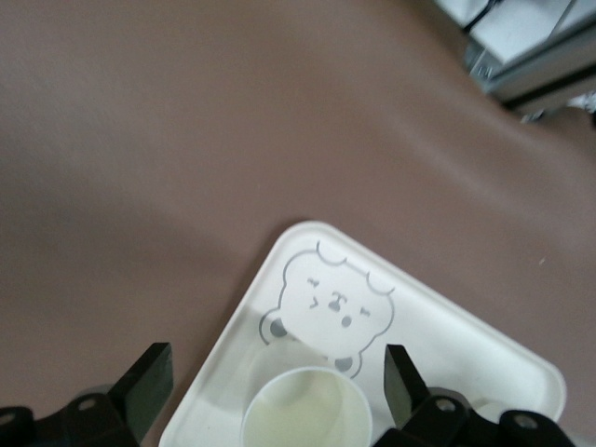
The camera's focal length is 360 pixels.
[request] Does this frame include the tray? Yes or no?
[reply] Yes
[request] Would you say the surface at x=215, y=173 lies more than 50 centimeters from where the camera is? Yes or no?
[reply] No
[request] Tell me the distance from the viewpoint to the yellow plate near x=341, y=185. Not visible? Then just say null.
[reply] null
